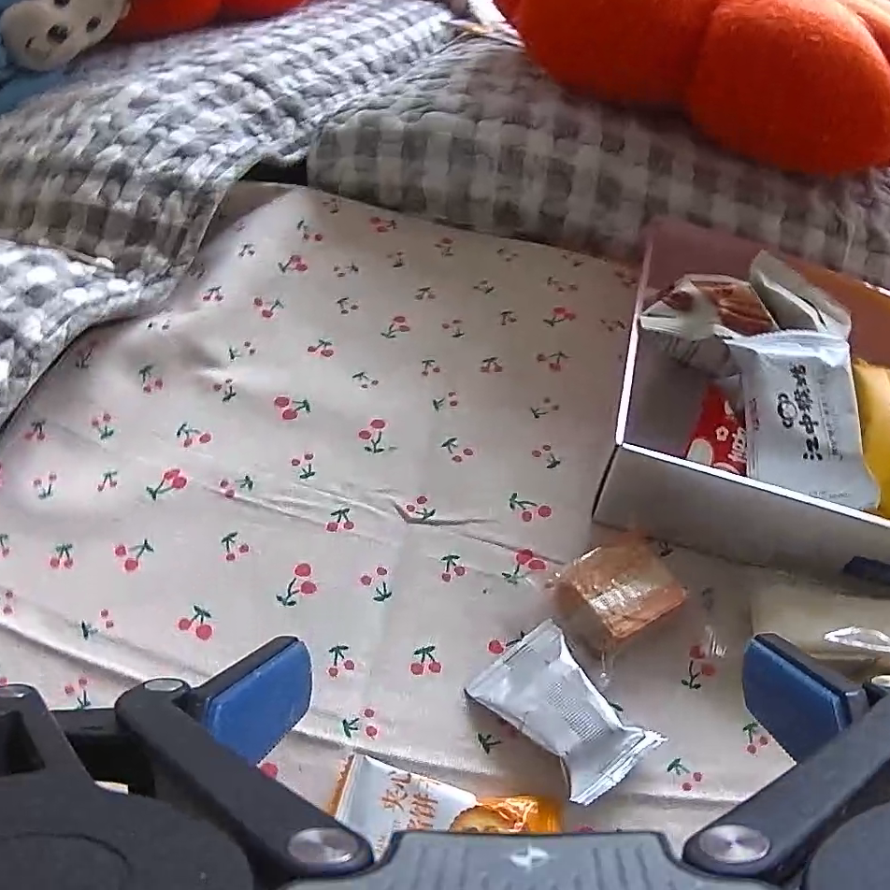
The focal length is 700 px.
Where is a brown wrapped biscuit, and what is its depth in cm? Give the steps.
Location: (616, 594)
Edge pixels: (562, 628), (662, 561)
Size in pixels = √((662 − 562)² + (628 − 561)²) = 120 px
Physical size ≈ 4.4 cm
Depth = focal length × physical size / size in pixels = 700 × 4.4 / 120 = 25.7 cm
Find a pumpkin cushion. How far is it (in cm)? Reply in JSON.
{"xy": [730, 42], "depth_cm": 32.2}
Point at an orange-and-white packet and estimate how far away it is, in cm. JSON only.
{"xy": [401, 797], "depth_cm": 19.0}
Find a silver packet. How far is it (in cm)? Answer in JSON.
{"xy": [564, 710], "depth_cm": 21.4}
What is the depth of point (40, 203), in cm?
31.2
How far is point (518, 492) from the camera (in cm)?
28.8
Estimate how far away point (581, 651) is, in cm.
24.3
